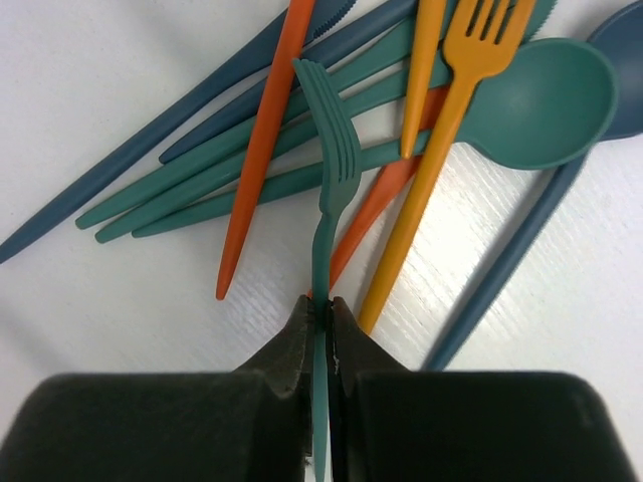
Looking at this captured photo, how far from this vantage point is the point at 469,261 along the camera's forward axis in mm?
156

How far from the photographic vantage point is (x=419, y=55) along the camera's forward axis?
0.414 feet

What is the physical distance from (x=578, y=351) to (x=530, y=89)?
0.360 feet

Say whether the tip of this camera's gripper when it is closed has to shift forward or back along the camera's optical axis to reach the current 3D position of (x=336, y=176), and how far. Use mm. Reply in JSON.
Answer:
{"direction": "back", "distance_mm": 29}

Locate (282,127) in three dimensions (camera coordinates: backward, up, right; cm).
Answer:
(-14.2, 4.2, -1.6)

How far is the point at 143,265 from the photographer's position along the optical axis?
159 millimetres

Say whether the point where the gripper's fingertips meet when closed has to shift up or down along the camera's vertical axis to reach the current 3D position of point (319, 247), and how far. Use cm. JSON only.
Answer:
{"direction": "up", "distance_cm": 2.2}

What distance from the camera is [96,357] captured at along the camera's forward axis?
17.1 centimetres

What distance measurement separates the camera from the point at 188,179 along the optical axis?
14.6cm

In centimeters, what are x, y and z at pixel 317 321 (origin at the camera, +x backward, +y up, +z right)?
(-12.6, -2.5, -0.3)

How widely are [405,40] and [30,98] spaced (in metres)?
0.137

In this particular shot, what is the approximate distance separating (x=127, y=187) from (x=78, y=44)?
52 millimetres

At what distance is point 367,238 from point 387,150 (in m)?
0.036

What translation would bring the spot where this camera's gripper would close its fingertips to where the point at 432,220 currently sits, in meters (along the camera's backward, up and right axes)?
(-0.003, 0.032, 0.043)

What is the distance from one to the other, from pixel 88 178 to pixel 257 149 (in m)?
0.067

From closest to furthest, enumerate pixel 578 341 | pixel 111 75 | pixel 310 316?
pixel 310 316
pixel 111 75
pixel 578 341

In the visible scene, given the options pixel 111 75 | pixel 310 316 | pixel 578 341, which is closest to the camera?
pixel 310 316

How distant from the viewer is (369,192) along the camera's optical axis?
14.8 cm

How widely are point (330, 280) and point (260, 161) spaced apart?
0.052m

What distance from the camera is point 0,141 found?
0.484ft

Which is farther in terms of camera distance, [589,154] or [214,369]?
[214,369]

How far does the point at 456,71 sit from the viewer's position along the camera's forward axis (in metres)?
0.128

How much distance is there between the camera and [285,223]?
153 millimetres

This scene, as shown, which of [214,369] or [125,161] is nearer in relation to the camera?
[125,161]

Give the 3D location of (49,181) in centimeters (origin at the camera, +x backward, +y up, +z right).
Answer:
(-15.1, 2.4, -10.7)

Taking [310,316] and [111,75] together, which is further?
[111,75]

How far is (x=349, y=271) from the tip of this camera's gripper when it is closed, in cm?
1.9
